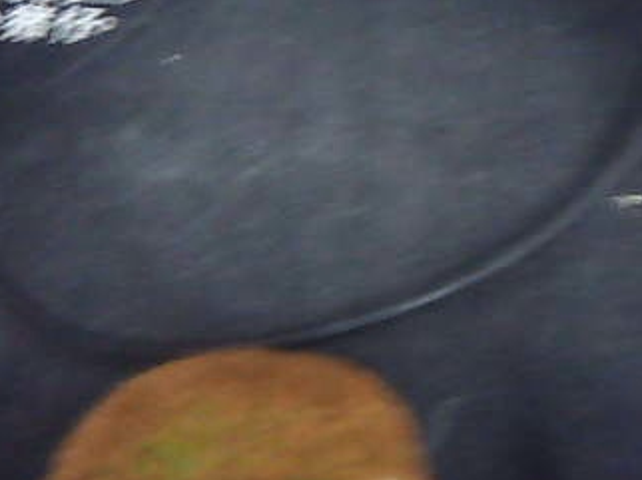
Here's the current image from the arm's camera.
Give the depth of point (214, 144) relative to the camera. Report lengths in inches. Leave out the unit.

7.6

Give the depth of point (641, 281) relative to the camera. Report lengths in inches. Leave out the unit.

6.6

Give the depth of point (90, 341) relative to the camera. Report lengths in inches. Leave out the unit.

6.9

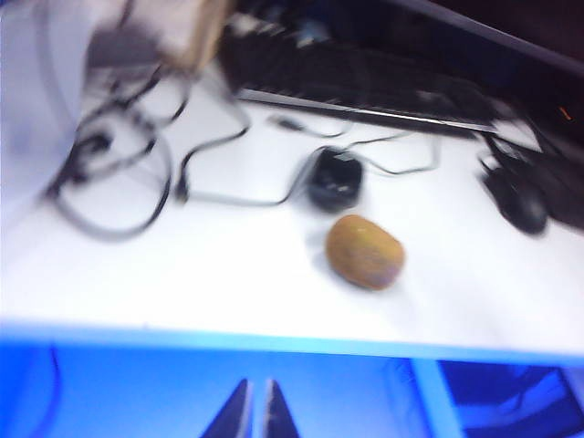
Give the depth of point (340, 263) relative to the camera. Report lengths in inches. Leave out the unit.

13.7

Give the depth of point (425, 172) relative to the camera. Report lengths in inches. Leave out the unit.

21.0

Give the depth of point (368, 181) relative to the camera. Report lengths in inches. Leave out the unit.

18.6

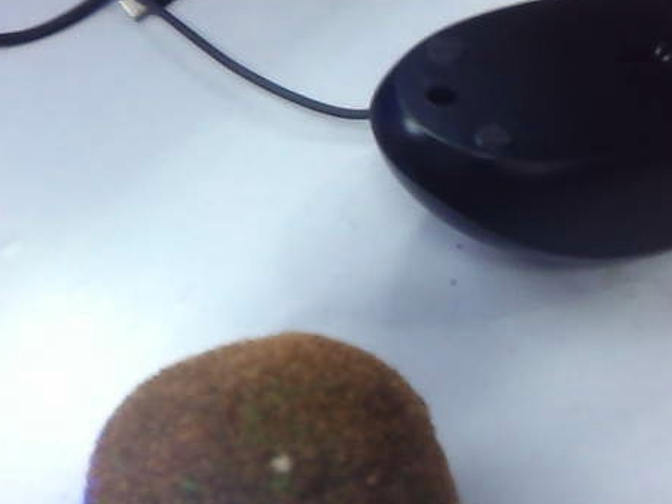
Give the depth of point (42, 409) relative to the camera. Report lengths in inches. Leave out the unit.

6.8

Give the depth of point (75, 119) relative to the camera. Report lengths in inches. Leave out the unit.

8.6

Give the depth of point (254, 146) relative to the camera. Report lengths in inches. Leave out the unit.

7.7

